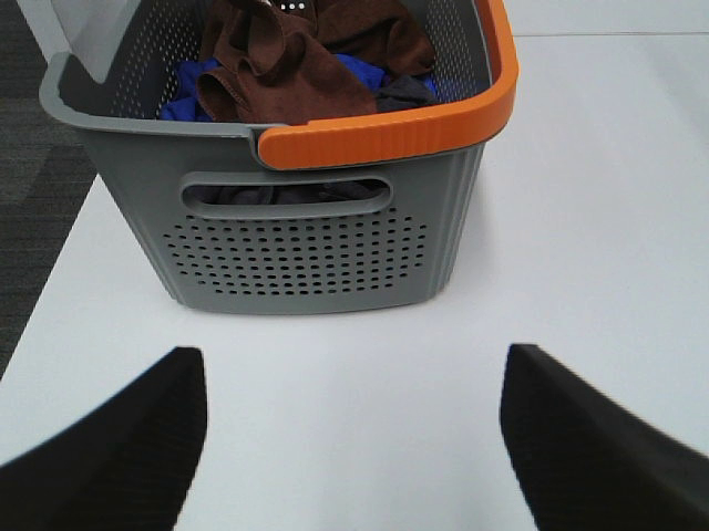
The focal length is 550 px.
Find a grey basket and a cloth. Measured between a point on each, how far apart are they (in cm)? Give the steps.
Grey basket: at (382, 251), depth ≈ 36.1 cm
Cloth: at (185, 110), depth ≈ 45.7 cm
Gap across the image ≈ 19.7 cm
Depth gap = 45.7 - 36.1 = 9.6 cm
Straight-line distance = √(gap across the image² + depth gap²) = √(19.7² + 9.6²) = 21.9 cm
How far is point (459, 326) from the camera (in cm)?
41.4
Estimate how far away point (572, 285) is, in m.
0.438
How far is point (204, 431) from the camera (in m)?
0.119
